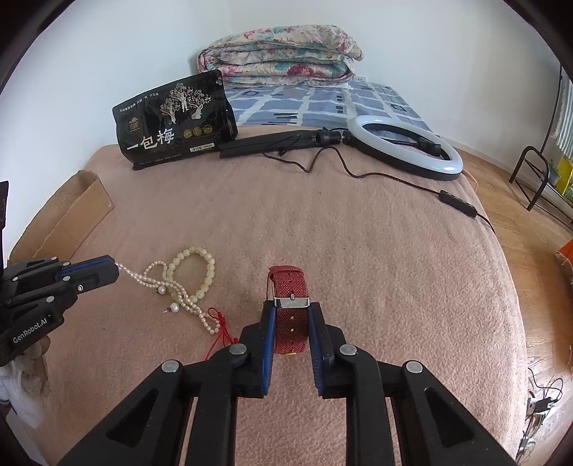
Q1. Would you be wrong to say the black snack bag near (182, 118) is in neither the centre nor the left of the picture?
A1. Yes.

Q2. Would it be wrong to call the wristwatch the smaller one compared with the black snack bag near (182, 118)?
A2. No.

Q3. Suppose the wristwatch exactly fills one box and the black snack bag near (182, 118) exactly fills another. Which box holds the wristwatch, the bigger box or the smaller box?
A3. The smaller box.

Q4. If the robot shifts sideways to the camera's right, does it go away from or toward the black snack bag near (182, 118)?
A4. Away from.

